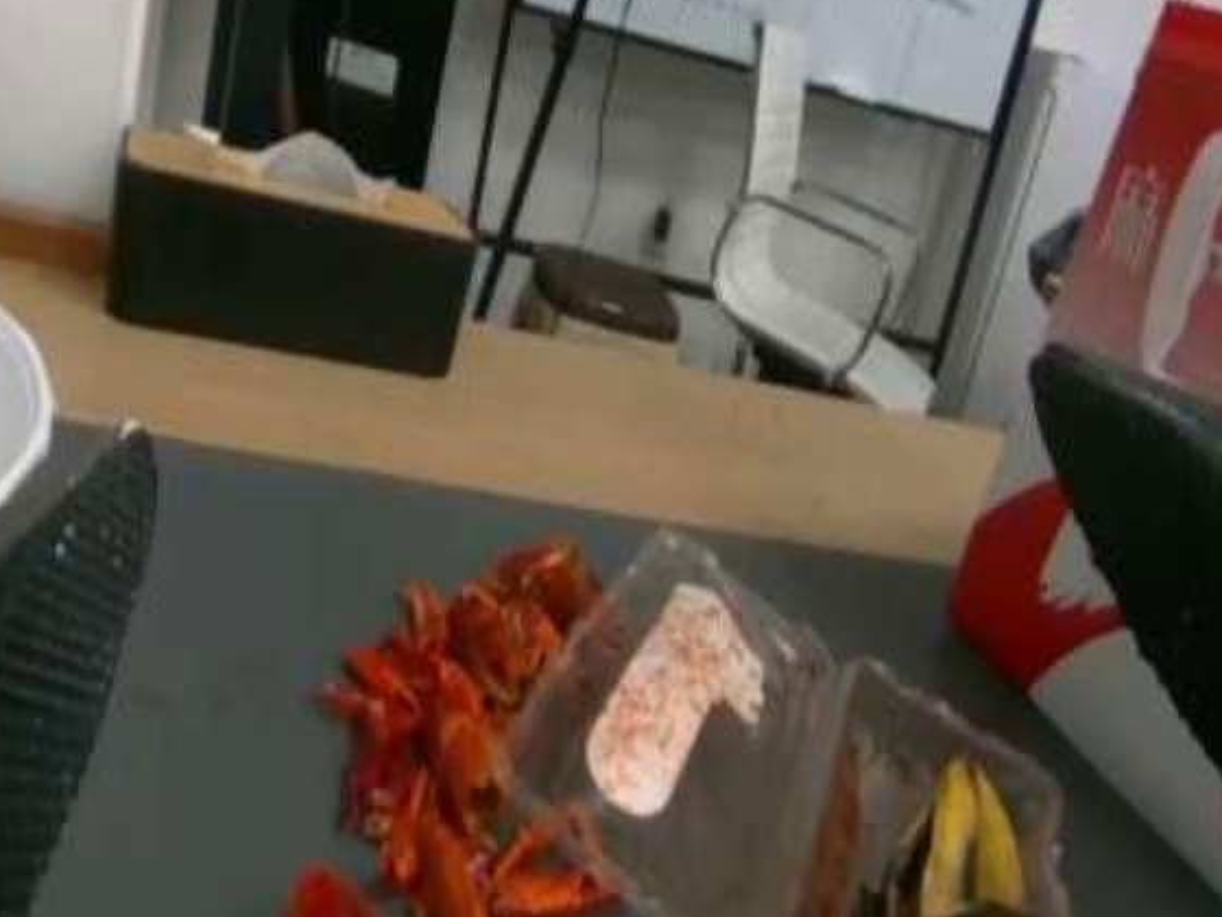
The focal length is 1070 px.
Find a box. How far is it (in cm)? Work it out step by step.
Position in the image: (232, 254)
Opposite edges: (112, 220), (466, 285)
Apparent size = √((466 - 112)² + (285 - 220)²) = 360 px
Physical size ≈ 22.5 cm
Depth = focal length × physical size / apparent size = 1070 × 22.5 / 360 = 66.9 cm
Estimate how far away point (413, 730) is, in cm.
41.1
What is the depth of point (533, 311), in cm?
212.4
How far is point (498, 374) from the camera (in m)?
0.767
